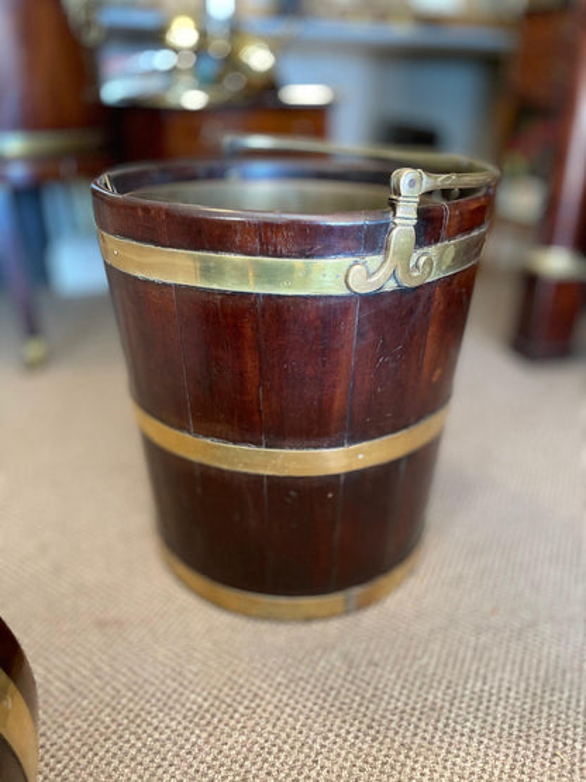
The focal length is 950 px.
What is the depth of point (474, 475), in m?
1.23
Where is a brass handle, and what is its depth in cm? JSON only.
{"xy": [397, 199], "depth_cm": 73.9}
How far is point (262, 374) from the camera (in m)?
0.81
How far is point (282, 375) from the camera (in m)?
0.81
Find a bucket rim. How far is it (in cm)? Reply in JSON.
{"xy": [275, 171], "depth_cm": 107.2}
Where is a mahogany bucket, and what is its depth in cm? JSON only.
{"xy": [292, 357], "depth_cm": 79.7}
